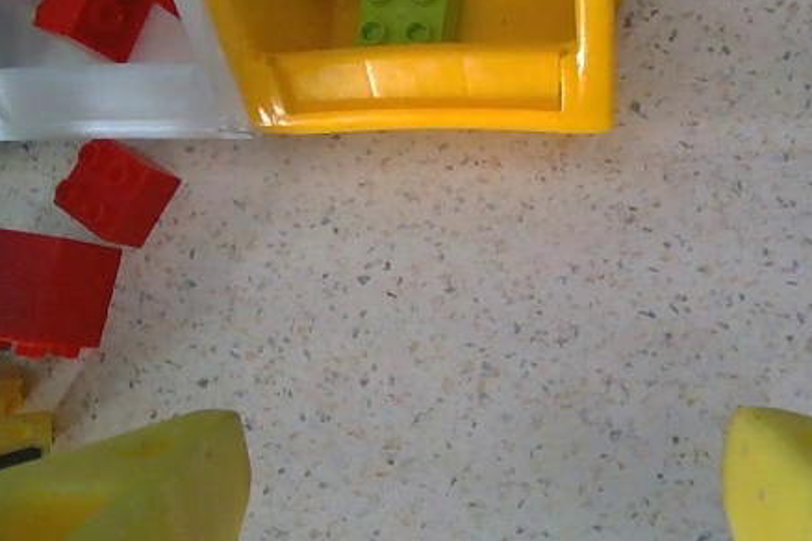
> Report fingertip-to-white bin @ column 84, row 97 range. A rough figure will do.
About 22 centimeters.
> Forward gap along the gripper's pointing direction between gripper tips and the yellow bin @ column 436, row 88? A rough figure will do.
About 14 centimeters.
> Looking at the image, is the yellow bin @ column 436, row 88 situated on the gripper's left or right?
Left.
